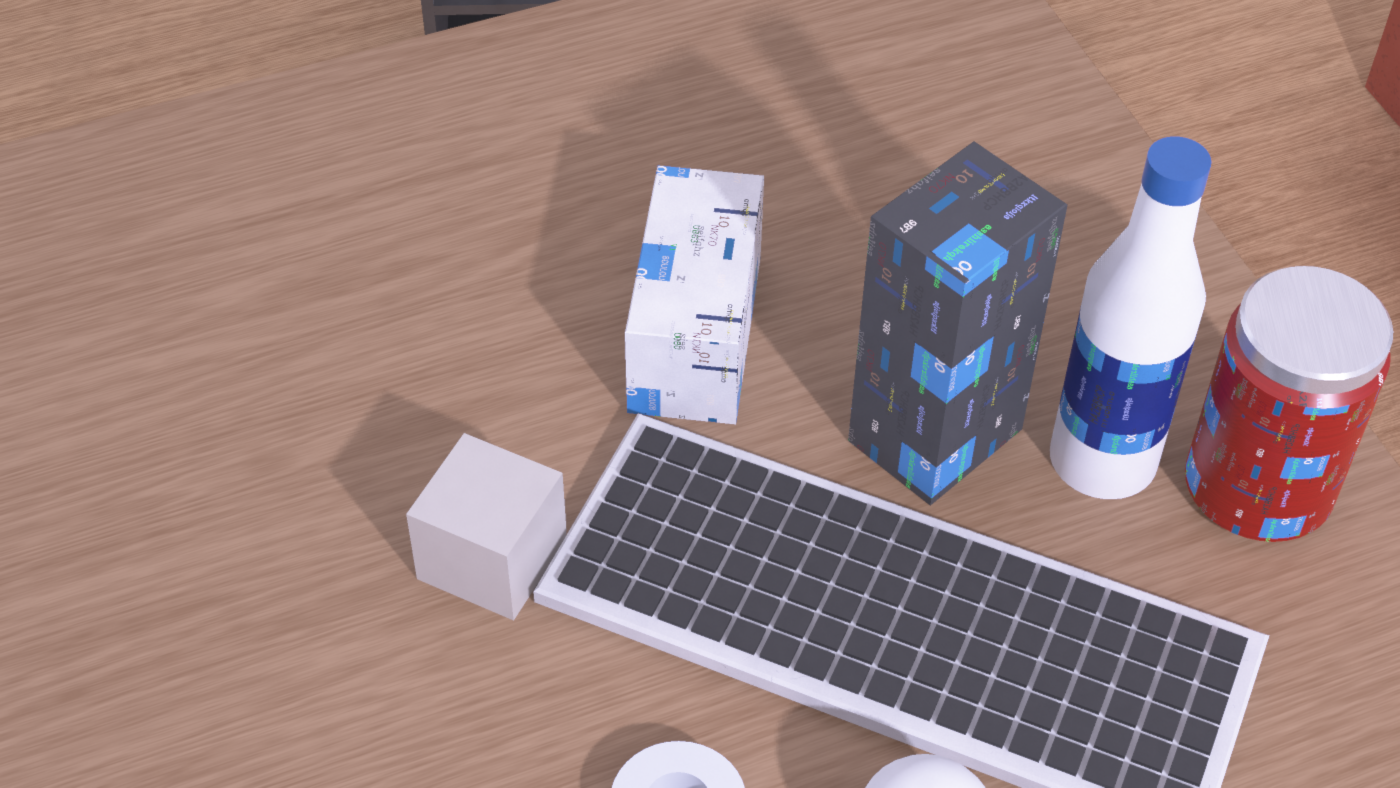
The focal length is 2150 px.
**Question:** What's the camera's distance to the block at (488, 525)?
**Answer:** about 1092 mm

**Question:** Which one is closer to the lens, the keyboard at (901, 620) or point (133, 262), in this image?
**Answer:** the keyboard at (901, 620)

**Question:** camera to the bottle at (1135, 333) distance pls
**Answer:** about 1073 mm

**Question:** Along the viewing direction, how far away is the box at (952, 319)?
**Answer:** about 1058 mm

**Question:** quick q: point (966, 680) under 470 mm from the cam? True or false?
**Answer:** false

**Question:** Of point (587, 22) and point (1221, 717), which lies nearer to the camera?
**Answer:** point (1221, 717)

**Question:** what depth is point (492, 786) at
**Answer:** about 1064 mm

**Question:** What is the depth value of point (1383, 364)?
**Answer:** about 1072 mm

